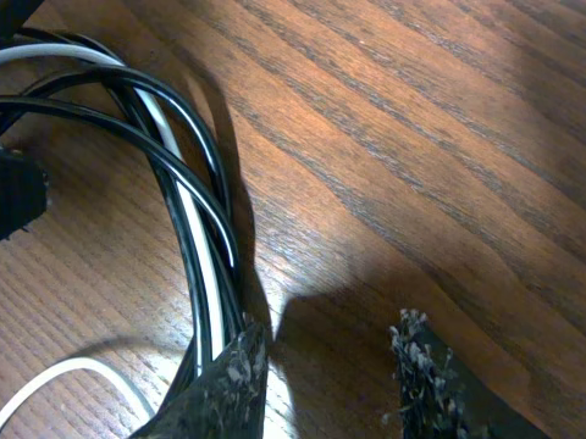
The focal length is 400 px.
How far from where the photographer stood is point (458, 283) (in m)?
0.094

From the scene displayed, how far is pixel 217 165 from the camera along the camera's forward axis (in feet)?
0.360

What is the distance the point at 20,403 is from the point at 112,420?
0.103 ft

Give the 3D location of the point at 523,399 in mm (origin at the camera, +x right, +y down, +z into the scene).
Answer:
(53, 42, 88)

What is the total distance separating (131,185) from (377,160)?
0.237ft

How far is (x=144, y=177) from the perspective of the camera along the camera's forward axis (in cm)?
11.9

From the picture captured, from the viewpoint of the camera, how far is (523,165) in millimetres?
93

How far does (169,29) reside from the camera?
123mm

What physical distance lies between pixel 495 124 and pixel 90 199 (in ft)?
0.380

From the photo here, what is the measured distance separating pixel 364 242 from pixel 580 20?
0.077 m

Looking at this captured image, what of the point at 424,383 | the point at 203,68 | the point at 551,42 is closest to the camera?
the point at 424,383

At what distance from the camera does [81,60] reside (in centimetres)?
12.2

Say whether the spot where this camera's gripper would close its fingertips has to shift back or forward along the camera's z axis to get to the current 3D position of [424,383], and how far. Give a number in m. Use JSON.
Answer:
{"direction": "back", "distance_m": 0.027}

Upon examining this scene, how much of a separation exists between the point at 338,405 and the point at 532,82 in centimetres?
9.4

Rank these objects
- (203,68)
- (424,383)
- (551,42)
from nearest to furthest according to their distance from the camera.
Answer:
(424,383) → (551,42) → (203,68)

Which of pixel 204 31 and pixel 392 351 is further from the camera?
pixel 204 31

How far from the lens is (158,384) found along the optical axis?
0.112m

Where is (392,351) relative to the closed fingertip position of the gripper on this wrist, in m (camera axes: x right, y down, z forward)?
(0.018, -0.002, 0.002)

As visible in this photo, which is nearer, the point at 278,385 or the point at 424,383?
the point at 424,383

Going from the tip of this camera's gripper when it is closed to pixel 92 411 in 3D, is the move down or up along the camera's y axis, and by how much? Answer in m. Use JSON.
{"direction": "down", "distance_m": 0.020}

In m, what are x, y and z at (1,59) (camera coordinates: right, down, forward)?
(-0.083, -0.046, 0.119)

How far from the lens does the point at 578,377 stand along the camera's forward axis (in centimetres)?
8.5

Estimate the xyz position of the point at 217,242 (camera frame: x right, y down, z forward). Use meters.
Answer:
(-0.019, 0.006, 0.104)

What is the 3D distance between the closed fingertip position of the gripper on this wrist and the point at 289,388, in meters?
0.014

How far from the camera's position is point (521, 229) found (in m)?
0.091

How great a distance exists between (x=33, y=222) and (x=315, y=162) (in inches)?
3.55
